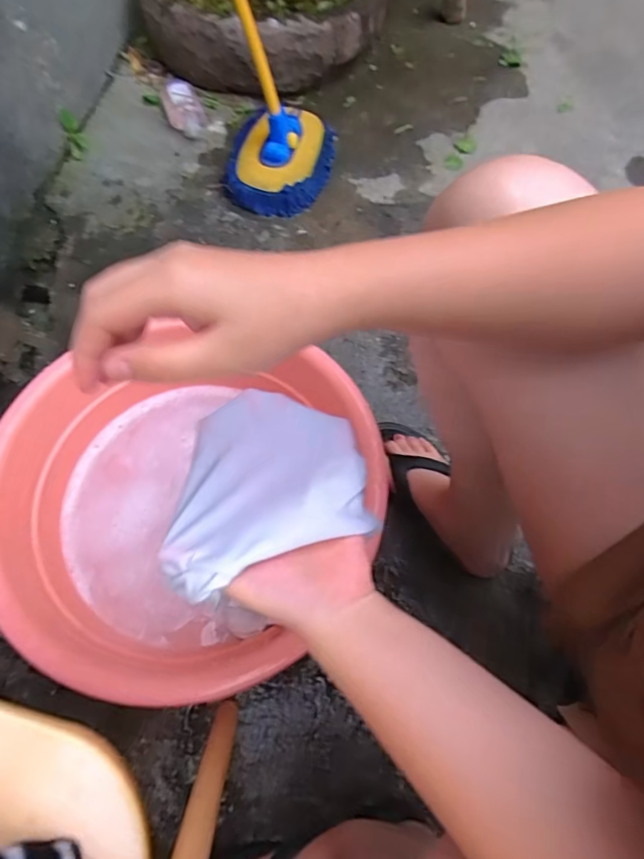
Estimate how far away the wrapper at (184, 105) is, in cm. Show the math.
Opposite edges: (170, 79), (197, 139)
True size ≈ 13.0 cm
Size in the image = √((197 − 170)² + (139 − 79)²) = 66 px
Focal length ≈ 520 px
Distance = focal length × true size / size in the image = 520 × 13.0 / 66 = 102.4 cm
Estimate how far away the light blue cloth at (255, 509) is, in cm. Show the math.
Opposite edges: (160, 552), (364, 465)
True size ≈ 15.0 cm
Size in the image = √((364 − 160)² + (552 − 465)²) = 222 px
Distance = focal length × true size / size in the image = 520 × 15.0 / 222 = 35.1 cm
